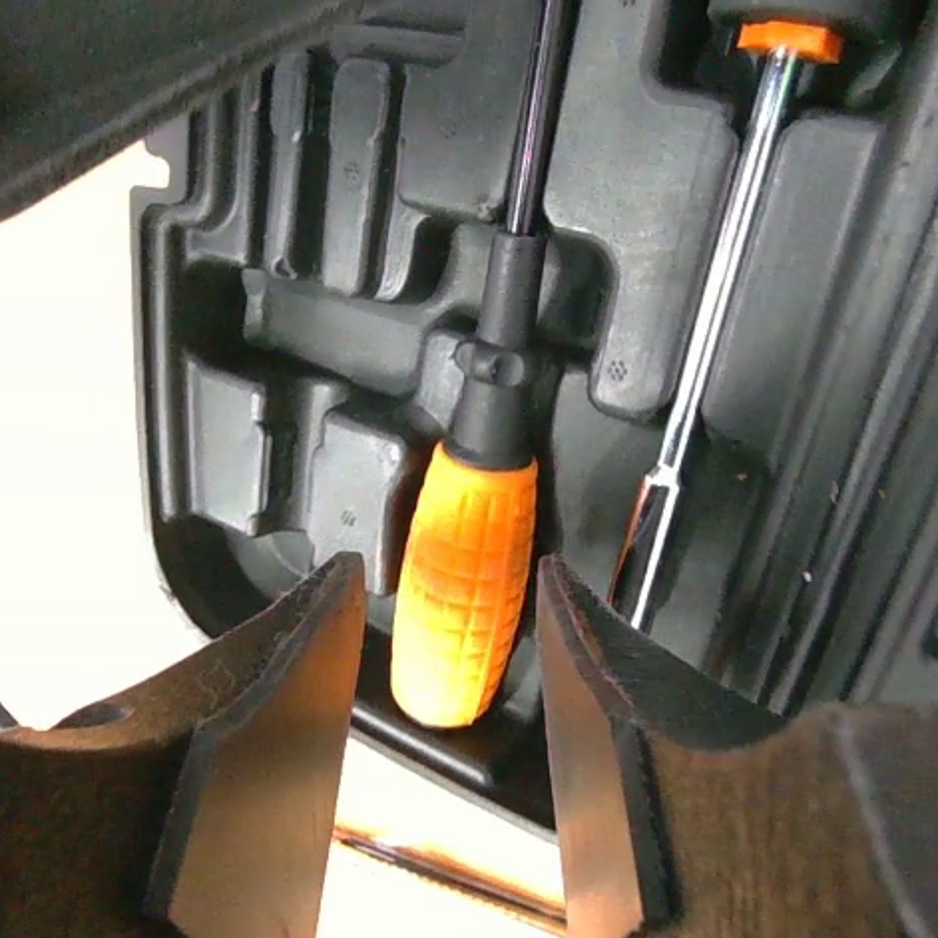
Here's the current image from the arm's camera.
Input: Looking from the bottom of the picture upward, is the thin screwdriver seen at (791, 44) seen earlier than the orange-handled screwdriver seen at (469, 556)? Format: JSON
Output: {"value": "no"}
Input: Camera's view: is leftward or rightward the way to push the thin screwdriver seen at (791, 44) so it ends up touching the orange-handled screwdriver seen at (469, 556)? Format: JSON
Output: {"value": "leftward"}
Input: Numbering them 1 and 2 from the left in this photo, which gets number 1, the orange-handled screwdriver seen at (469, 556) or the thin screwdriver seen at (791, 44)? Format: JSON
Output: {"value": "the orange-handled screwdriver"}
